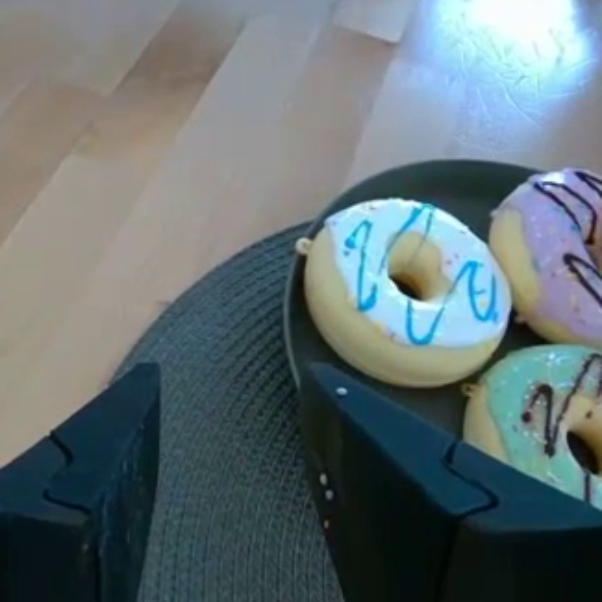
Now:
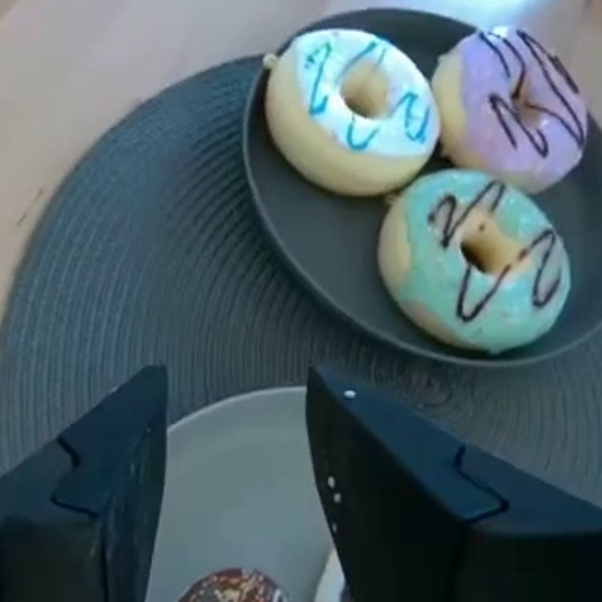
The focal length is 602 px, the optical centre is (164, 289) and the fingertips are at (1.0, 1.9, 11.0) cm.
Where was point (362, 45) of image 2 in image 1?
[403, 215]
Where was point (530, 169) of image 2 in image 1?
out of view
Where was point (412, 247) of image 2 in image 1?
[508, 455]
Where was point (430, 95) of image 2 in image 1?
[492, 259]
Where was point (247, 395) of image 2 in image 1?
out of view
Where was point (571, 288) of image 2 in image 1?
out of view
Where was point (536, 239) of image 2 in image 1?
out of view
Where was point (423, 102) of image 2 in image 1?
[486, 271]
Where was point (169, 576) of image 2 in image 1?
out of view
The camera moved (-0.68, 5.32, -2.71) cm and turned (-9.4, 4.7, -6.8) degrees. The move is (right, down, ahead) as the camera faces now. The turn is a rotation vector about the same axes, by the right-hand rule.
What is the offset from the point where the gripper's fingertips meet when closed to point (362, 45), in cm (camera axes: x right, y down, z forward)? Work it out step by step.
Match in image 1: (403, 215)
Lens distortion: small
Without the rotation = (403, 215) rotated by (9.4, -4.7, 6.8) degrees = (367, 142)
Shift in y = 142 - 45 = 97 px
Pixels from centre = 142 - 289 = -147 px
Depth = (focal length * move down - pixels from centre * move ahead) / shift = (602 * 5.32 - (-147) * (-2.71)) / 97 = (3202.64 - 398.37) / 97 = 2804.27 / 97 = 28.9 cm
Right of the camera = (x - centre x) * depth / focal length = (362 - 164) * 28.9 / 602 = 9.5 cm
Down from the camera = (y - centre y) * depth / focal length = (45 - 289) * 28.9 / 602 = -11.7 cm
Offset = (right, down, depth) - fingertips = (9.5, -11.7, 28.9) - (1.0, 1.9, 11.0) = (8.5, -13.6, 17.9) cm
Between the fingers? no
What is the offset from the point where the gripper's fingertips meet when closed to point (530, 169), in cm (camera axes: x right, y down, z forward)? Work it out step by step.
Match in image 1: out of view, so can't triangulate
Depth by eye ~ 27.4 cm
Right of the camera ~ 16.9 cm
Down from the camera ~ -5.5 cm
Offset = (right, down, depth) - fingertips = (16.9, -5.5, 27.4) - (1.0, 1.9, 11.0) = (15.9, -7.4, 16.4) cm
Between the fingers? no
